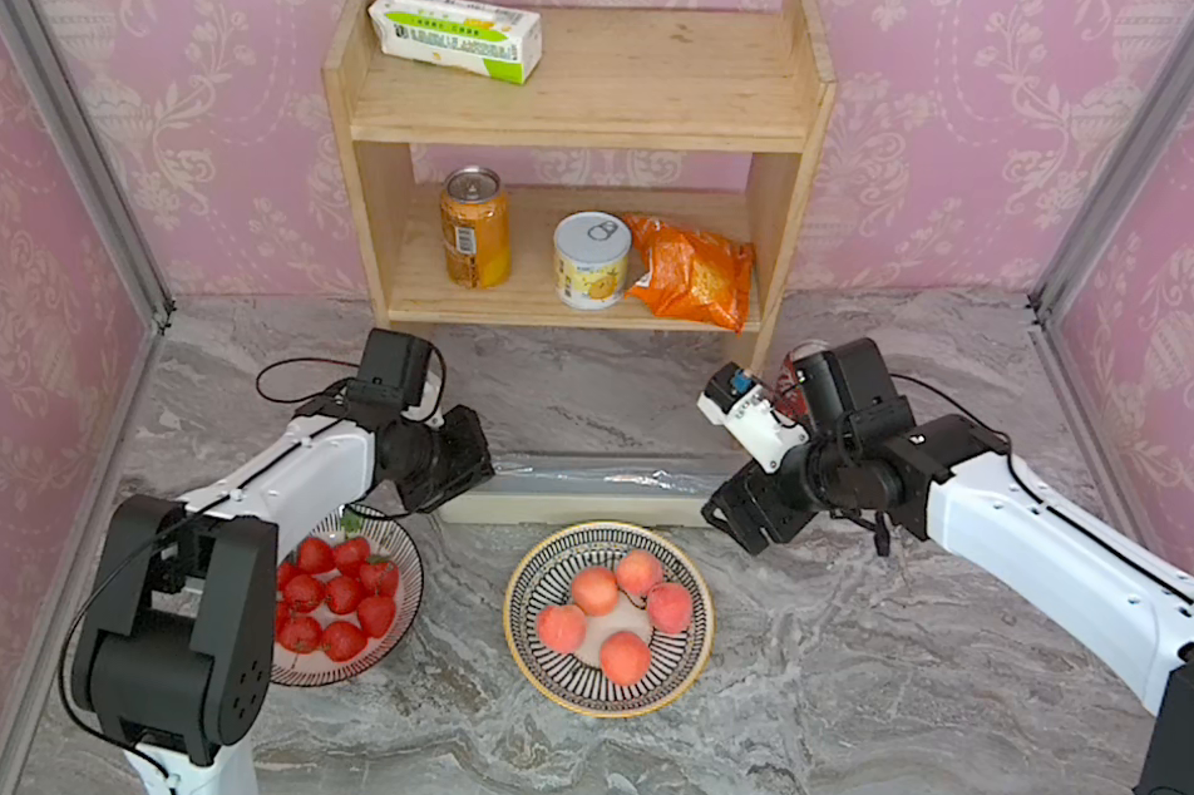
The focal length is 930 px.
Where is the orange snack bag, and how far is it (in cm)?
(709, 279), 88.6 cm
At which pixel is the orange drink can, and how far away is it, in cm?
(474, 203), 86.6 cm
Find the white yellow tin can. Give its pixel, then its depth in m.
(590, 247), 0.903 m
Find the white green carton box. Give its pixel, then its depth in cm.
(445, 29), 78.1 cm
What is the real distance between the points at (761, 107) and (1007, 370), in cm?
58.3
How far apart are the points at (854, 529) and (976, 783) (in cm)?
27.0
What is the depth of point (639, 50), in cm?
83.3
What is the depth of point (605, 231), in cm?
91.4
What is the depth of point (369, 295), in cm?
91.0
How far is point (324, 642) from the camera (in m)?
0.902
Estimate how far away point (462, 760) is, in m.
0.860
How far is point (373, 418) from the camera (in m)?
0.725
